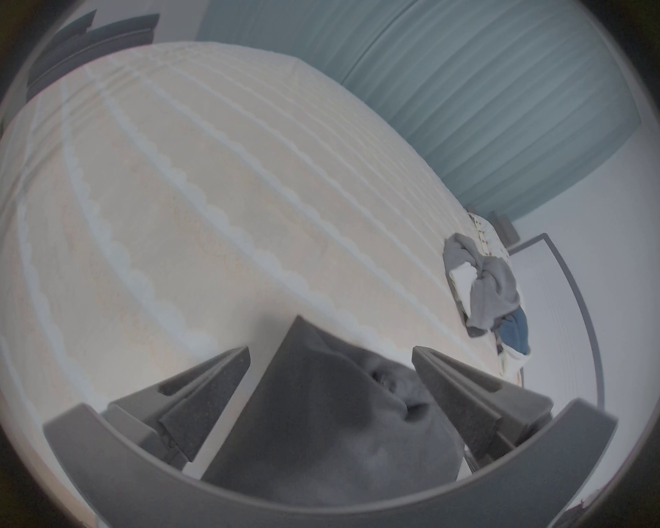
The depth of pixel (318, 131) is 28.5 cm.
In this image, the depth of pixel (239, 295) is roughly 11.7 cm.
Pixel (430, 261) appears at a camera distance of 30.2 cm.
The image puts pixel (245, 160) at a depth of 16.7 cm.
